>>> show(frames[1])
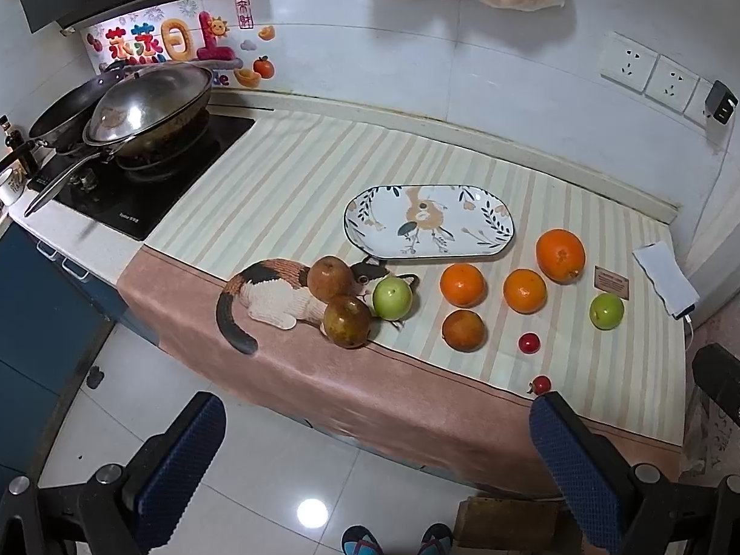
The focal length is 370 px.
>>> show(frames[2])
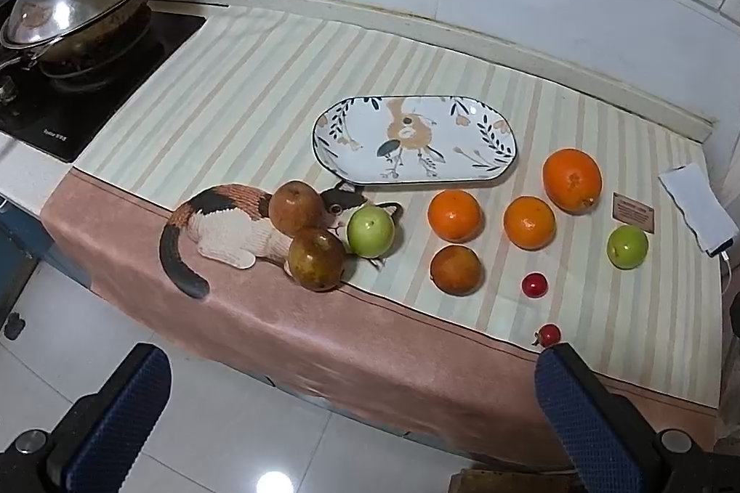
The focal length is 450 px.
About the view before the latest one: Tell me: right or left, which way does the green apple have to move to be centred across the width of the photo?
left
